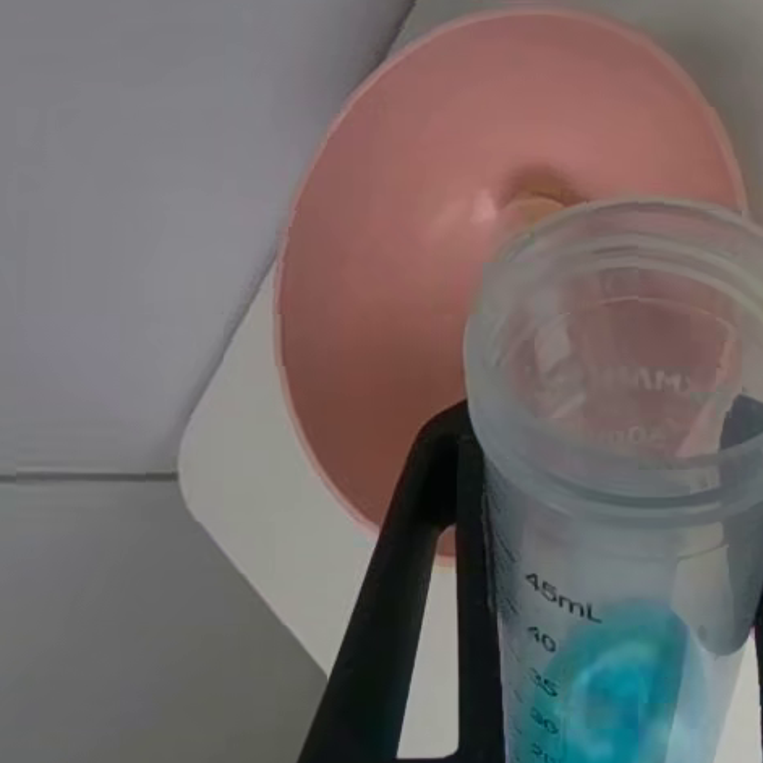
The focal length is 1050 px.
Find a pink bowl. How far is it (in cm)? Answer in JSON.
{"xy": [530, 107], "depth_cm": 30.7}
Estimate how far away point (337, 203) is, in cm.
31.5
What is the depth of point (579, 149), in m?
0.32
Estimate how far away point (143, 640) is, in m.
0.53
